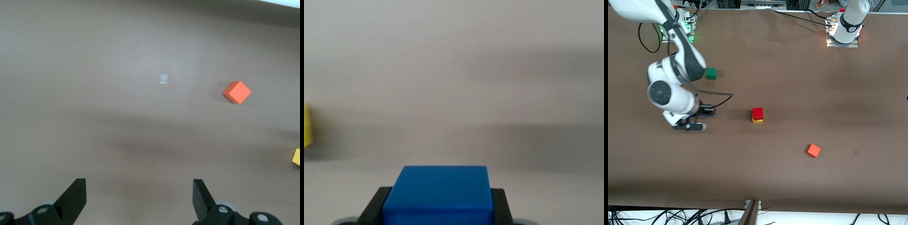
I need to know which is nearer the camera, pixel (598, 150) or pixel (362, 188). pixel (598, 150)
What's the depth of pixel (311, 140) in this frame? Roughly is fine. 35 centimeters
Please compute the straight-line distance between pixel (574, 205) and pixel (529, 38). Roughly is fine. 20 centimeters
Which has the larger distance to the camera, pixel (491, 8) or pixel (574, 205)? pixel (574, 205)
Determine whether pixel (529, 38) is located at a distance greater than 57 centimeters from the camera. no
